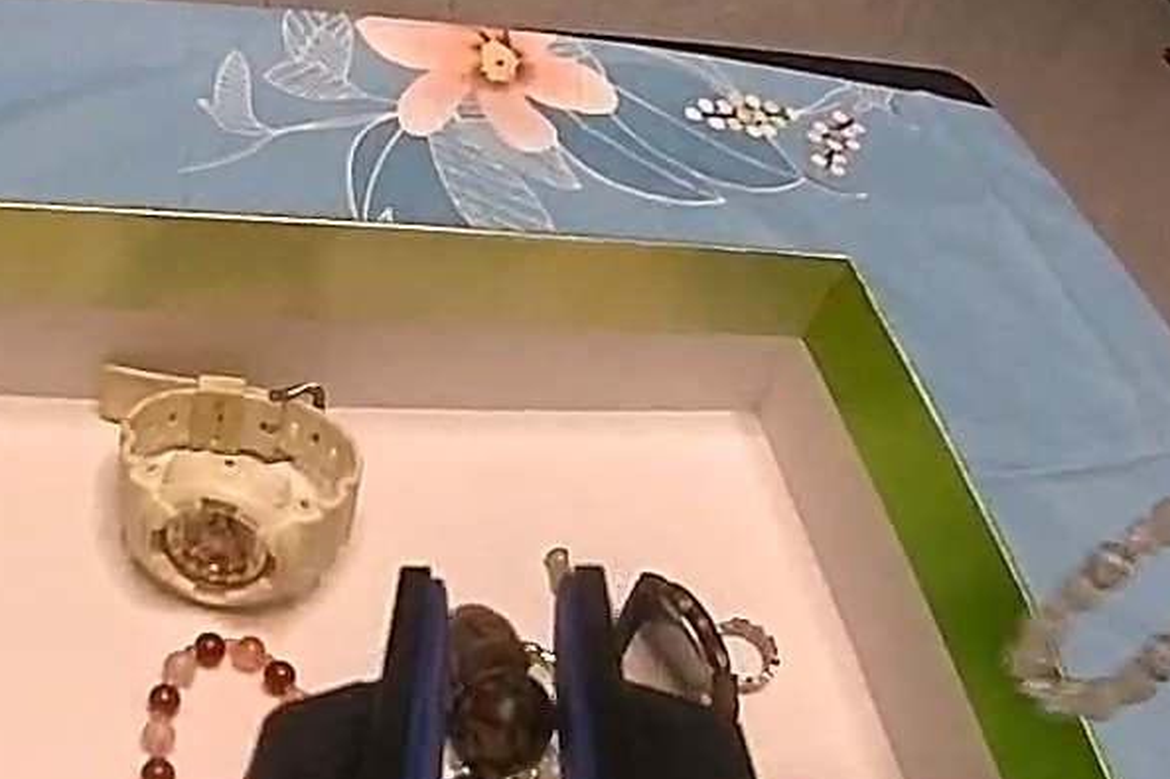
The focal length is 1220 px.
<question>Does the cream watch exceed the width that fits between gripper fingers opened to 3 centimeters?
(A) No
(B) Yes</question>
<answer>B</answer>
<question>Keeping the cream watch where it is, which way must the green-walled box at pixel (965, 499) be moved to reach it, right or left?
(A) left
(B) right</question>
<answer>A</answer>
